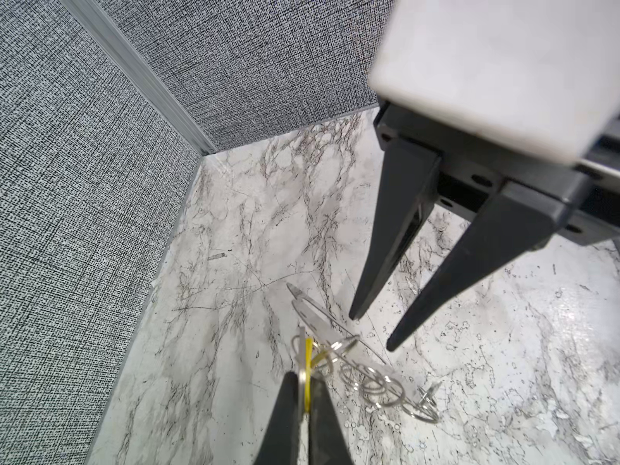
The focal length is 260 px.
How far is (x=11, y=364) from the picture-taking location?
0.36 meters

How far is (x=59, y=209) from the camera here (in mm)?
436

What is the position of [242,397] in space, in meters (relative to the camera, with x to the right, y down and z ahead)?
(-0.095, 0.216, 0.354)

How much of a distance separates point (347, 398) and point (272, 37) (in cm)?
59.1

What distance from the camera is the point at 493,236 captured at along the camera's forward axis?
0.302 feet

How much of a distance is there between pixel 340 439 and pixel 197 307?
0.46 metres

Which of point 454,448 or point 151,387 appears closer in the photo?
point 454,448

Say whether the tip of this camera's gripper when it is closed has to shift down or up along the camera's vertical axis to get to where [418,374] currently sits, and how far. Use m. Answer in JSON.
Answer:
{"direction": "down", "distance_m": 0.098}

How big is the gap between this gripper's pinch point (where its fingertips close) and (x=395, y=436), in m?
0.26

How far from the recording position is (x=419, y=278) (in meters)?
0.34

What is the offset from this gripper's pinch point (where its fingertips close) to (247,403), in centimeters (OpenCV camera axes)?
(-8.2, 16.7, 25.5)

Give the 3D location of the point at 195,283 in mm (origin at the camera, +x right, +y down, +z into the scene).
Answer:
(-220, 93, 488)

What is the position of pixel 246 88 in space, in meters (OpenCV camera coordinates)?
(-0.148, -0.311, 0.603)

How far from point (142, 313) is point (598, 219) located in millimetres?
631

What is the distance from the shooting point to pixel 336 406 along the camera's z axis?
1.012 ft

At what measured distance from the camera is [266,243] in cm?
47.1

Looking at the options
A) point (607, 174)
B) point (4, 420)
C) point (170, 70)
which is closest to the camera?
point (607, 174)

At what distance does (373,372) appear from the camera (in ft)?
1.01

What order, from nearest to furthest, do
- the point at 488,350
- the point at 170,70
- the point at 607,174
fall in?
the point at 607,174, the point at 488,350, the point at 170,70

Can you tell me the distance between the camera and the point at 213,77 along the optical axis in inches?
23.18

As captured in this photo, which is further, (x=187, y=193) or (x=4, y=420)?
(x=187, y=193)

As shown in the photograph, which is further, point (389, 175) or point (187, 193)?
point (187, 193)

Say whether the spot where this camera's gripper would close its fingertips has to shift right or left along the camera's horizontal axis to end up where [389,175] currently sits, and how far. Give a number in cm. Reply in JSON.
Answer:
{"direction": "right", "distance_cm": 3.6}

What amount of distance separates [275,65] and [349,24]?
16.2 centimetres

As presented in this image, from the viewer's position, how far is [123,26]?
0.52 m

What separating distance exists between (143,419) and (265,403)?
0.22 m

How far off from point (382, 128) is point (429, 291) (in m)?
0.07
